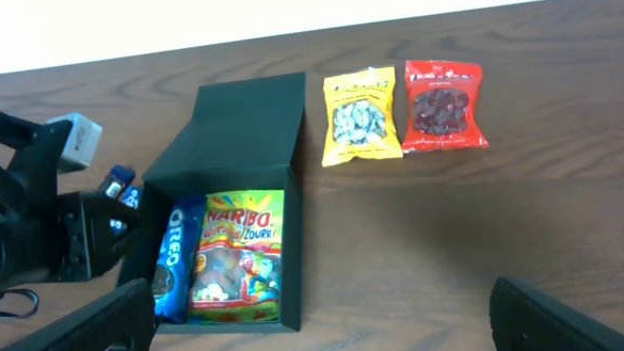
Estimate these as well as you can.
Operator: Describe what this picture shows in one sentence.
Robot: A robot gripper is next to an open dark box holding snack packets on a brown wooden-looking table, with a yellow packet and a red packet lying outside the box.
Operator: How distant is the container located at (245, 116) from point (337, 250), in centimetres? Format: JSON
Robot: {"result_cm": 26.6}
Operator: What's the distance from my viewpoint to point (150, 275), in centimetres? Format: JSON
Robot: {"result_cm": 44.8}
Operator: How far away does the container located at (245, 116) sit from the point where this was shot, in centimetres? Format: JSON
Robot: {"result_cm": 56.4}
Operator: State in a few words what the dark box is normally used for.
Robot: Storing or holding items
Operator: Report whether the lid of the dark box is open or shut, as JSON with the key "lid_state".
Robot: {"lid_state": "open"}
Operator: What depth does the camera see point (84, 17) at, in centimetres? Format: JSON
Robot: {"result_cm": 69.4}
